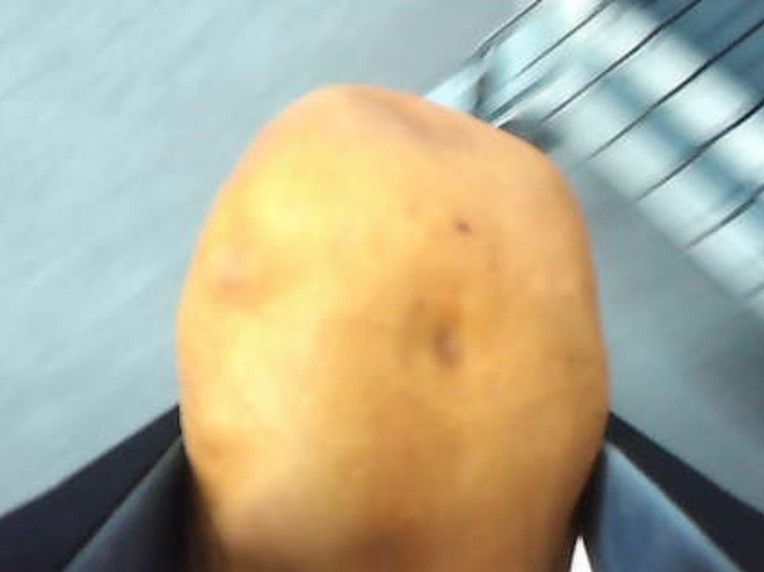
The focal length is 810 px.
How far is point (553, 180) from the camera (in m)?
0.11
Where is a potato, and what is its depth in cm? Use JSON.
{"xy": [391, 361], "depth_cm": 8.9}
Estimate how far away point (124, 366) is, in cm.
37.4
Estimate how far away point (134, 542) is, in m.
0.10
